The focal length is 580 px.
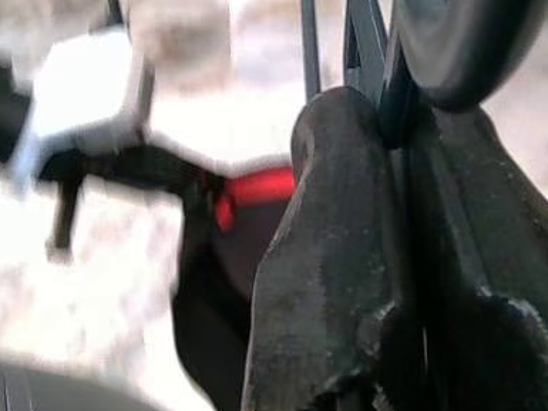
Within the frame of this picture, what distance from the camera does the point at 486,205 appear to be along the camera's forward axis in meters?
0.062

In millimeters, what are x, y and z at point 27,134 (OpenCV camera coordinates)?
(-128, -38, 315)

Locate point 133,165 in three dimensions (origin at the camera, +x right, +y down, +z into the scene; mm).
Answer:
(-80, -23, 339)

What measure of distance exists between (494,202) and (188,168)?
309mm

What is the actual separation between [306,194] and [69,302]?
1.110m

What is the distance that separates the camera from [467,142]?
0.070m

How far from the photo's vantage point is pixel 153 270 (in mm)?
1085

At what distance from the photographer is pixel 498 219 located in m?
0.061

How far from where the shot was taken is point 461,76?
65 millimetres

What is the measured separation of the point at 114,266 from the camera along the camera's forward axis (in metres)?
1.119

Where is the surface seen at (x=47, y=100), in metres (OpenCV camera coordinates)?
(-0.118, -0.056, 0.312)

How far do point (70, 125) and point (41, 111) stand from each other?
0.073 feet

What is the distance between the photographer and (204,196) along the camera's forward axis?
0.374 m

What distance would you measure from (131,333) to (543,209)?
102.1 cm

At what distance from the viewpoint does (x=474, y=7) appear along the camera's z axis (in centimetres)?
5.9

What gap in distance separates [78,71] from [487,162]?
0.917 ft

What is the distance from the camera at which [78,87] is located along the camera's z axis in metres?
0.305
